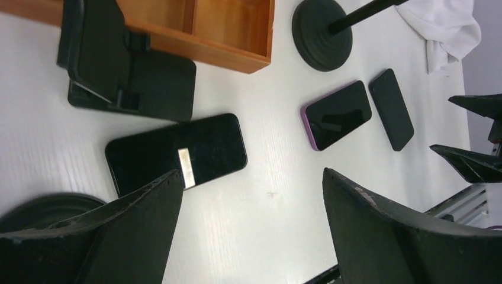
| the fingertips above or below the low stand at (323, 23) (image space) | below |
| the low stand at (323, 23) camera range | 15 inches |
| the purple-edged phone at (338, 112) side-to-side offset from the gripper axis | right 5 inches |
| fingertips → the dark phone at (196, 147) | 6 inches |
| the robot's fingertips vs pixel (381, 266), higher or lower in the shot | higher |
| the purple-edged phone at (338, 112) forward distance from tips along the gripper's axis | 8 inches |
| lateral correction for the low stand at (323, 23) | right 4 inches |
